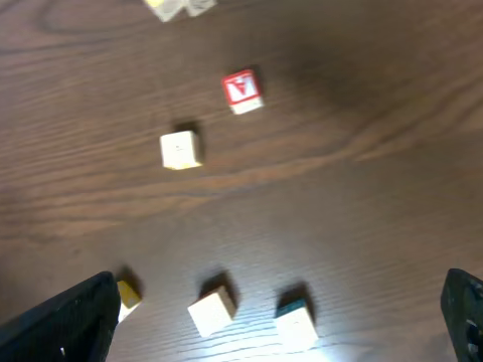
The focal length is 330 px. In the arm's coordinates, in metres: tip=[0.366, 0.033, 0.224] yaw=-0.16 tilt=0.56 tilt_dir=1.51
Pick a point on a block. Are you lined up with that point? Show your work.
Block: at (212, 311)
Going straight down, the gripper lands at: (290, 244)
Error right in the image ≈ -0.070 m
Error up in the image ≈ -0.058 m
Image right, in the arm's axes = (cos(yaw), sin(yaw)) = (cos(-0.16), sin(-0.16)) = (0.987, -0.159)
Image up, in the arm's axes = (-sin(yaw), cos(yaw)) = (0.159, 0.987)
Move = error right × image right + error up × image up = -0.070 × (0.987, -0.159) + (-0.058) × (0.159, 0.987) = (-0.078, -0.046) m
Target = tip + move = (0.366, 0.033) + (-0.078, -0.046) = (0.288, -0.013) m
Distance to move = √((-0.078)² + (-0.046)²) = 0.091 m
Lined up (within 0.02 m)? 0.091 ≥ 0.02, so no
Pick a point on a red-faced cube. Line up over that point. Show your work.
Red-faced cube: at (244, 101)
Going straight down, the gripper lands at: (290, 244)
Error right in the image ≈ -0.042 m
Error up in the image ≈ 0.137 m
Image right, in the arm's axes = (cos(yaw), sin(yaw)) = (cos(-0.16), sin(-0.16)) = (0.987, -0.159)
Image up, in the arm's axes = (-sin(yaw), cos(yaw)) = (0.159, 0.987)
Move = error right × image right + error up × image up = -0.042 × (0.987, -0.159) + 0.137 × (0.159, 0.987) = (-0.020, 0.142) m
Target = tip + move = (0.366, 0.033) + (-0.020, 0.142) = (0.346, 0.175) m
Distance to move = √((-0.020)² + 0.142²) = 0.143 m
Lined up before moving (within 0.02 m)? 0.143 ≥ 0.02, so no
